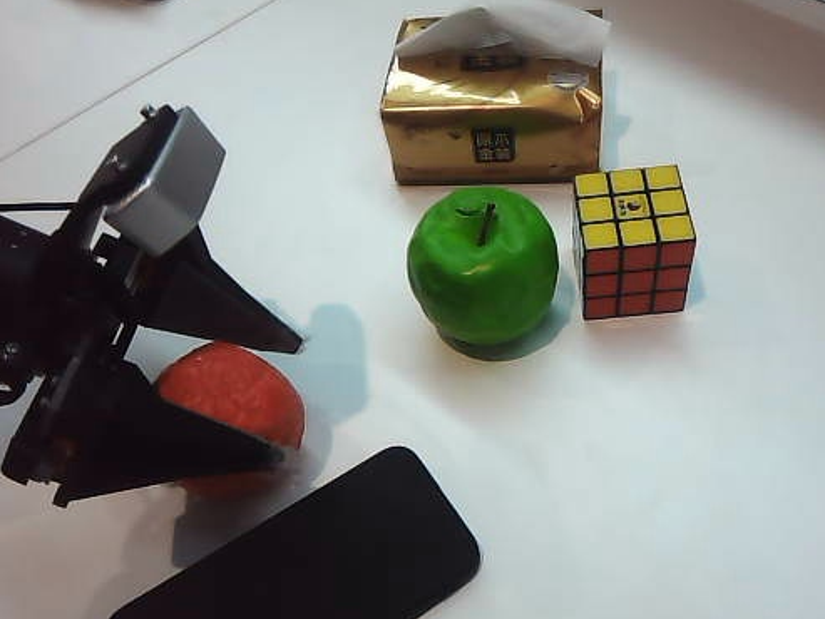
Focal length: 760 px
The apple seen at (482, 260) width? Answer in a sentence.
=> For the apple seen at (482, 260), the width is 7.6 cm.
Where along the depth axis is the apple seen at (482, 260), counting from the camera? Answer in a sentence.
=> From the lens, the apple seen at (482, 260) is about 37.3 cm away.
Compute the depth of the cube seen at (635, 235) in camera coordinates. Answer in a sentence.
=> Measured from the camera, the cube seen at (635, 235) is 38.8 cm away.
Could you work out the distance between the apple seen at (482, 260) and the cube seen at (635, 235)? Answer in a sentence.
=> The actual distance between the apple seen at (482, 260) and the cube seen at (635, 235) is close to 8.0 cm.
